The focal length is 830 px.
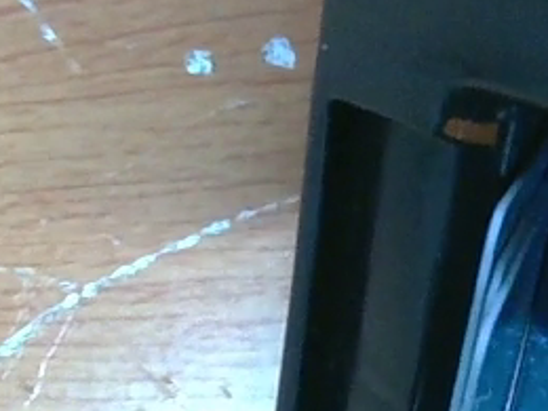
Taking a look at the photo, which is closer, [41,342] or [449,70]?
[449,70]

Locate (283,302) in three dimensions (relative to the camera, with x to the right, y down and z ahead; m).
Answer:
(0.002, 0.015, 0.131)

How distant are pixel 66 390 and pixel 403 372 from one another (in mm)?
81

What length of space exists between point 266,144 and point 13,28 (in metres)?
0.044

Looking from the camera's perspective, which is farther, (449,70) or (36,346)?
(36,346)

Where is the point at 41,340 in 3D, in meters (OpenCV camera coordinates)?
(-0.041, 0.024, 0.144)

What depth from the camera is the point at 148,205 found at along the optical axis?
0.133m

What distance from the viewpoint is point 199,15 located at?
123mm

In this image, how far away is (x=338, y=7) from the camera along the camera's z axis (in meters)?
0.084

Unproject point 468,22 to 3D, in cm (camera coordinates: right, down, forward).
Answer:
(1.7, -1.6, 7.1)

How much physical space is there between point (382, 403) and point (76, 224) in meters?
0.069

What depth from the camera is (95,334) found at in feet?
0.462

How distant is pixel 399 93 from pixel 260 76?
47 millimetres

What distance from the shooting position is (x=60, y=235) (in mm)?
138

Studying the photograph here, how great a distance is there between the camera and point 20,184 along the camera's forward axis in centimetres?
13.7

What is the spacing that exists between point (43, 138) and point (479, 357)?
3.22 inches

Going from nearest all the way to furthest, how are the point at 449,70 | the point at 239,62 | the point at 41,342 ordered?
1. the point at 449,70
2. the point at 239,62
3. the point at 41,342

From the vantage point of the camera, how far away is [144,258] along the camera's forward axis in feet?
0.443

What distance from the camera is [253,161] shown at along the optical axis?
12.6 cm

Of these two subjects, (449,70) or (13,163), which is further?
(13,163)

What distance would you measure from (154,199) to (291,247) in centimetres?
2.3

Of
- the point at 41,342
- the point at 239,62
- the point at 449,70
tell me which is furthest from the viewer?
the point at 41,342

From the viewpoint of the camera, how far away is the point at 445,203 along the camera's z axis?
7.9 cm
